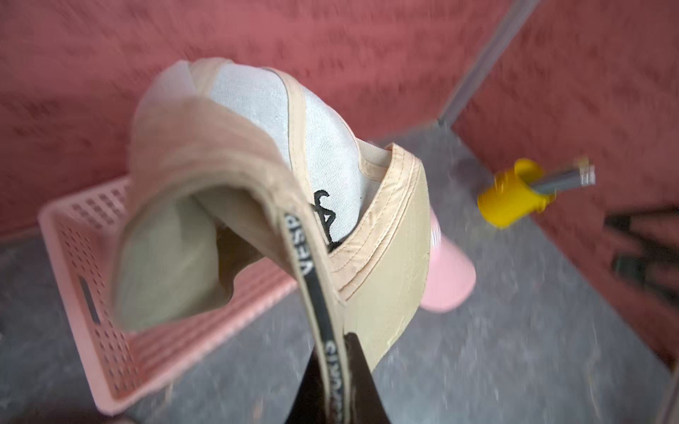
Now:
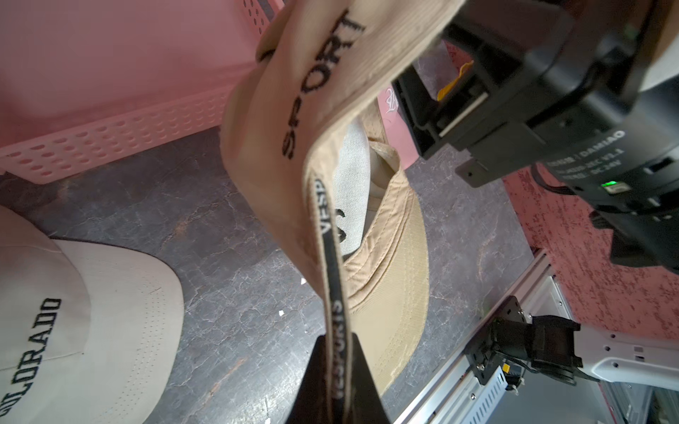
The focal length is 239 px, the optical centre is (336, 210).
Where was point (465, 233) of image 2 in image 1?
[558, 356]
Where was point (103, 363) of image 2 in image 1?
out of view
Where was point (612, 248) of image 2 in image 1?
moved
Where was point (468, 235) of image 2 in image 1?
[563, 358]
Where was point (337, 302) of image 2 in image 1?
moved
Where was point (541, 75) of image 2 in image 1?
moved
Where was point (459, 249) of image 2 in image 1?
[556, 380]
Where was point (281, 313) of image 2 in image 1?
out of view
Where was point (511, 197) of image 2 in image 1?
[602, 290]
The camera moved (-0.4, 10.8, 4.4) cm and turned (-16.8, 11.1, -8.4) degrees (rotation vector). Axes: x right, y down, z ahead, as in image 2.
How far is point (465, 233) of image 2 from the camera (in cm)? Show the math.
Same point in image 1: (558, 356)
Lens distortion: small, but non-square pixels can throw off triangulation
Depth ≈ 53.0 cm
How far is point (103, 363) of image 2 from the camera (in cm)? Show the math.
Same point in image 1: out of view, so can't triangulate
Depth ≈ 22.5 cm
